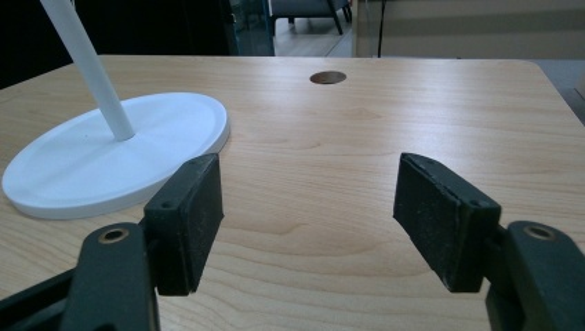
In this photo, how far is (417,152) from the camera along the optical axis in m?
0.253

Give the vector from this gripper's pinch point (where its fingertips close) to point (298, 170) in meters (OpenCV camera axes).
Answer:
(-0.003, -0.002, 0.136)

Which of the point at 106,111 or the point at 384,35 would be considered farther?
the point at 384,35

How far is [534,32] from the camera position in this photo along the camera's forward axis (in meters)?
1.198

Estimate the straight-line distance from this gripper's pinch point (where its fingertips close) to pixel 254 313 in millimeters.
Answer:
86

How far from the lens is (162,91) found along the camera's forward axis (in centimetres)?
42.8

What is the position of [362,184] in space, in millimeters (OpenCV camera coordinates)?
(53, 14, 226)

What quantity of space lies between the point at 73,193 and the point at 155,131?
3.78 inches

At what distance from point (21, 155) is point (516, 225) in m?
0.391

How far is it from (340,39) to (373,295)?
10.257 ft

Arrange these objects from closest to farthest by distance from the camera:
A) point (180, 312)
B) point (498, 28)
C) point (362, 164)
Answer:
point (180, 312)
point (362, 164)
point (498, 28)

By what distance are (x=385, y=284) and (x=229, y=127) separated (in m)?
0.222

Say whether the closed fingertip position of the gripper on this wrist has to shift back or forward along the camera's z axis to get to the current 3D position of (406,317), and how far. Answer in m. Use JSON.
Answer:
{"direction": "forward", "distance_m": 0.032}

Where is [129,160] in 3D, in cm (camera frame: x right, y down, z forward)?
(-14.6, -0.4, 26.8)

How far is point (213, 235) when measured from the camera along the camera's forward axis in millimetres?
94

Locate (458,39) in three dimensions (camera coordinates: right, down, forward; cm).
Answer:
(73.3, -55.2, 130.6)

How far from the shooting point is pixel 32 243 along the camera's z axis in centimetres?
21.1

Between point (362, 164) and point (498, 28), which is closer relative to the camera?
point (362, 164)

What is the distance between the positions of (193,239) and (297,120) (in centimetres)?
25.2

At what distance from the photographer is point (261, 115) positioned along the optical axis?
336 millimetres

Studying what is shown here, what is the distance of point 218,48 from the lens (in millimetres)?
1487

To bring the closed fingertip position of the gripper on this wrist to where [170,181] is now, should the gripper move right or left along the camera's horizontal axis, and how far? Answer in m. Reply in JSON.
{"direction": "left", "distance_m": 0.043}

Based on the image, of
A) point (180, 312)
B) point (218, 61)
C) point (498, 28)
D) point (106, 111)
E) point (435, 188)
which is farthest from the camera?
point (498, 28)

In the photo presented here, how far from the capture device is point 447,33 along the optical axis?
1.307 m

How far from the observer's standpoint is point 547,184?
0.207 metres

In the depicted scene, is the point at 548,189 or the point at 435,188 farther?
the point at 548,189

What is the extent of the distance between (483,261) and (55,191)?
0.964 ft
